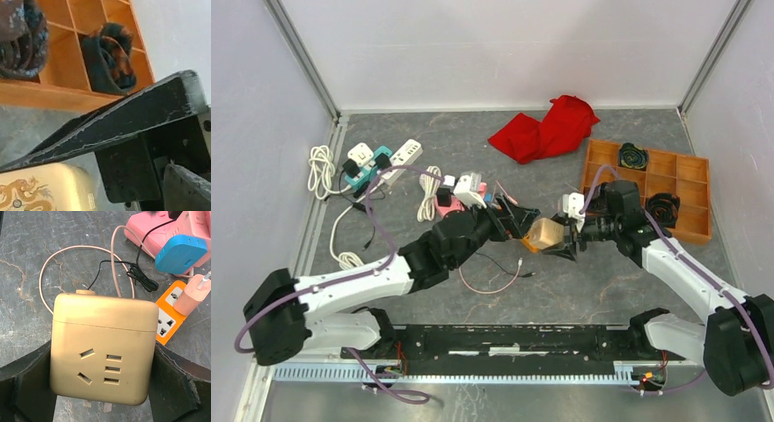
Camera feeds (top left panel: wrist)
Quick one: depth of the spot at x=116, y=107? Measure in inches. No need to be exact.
9 in
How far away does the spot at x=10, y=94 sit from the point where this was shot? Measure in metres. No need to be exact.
0.43 m
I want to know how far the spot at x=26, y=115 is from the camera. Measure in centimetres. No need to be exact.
48 cm
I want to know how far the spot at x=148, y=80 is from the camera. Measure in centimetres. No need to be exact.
65 cm
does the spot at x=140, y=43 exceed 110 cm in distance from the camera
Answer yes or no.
No
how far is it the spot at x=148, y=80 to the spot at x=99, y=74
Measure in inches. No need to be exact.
6 in
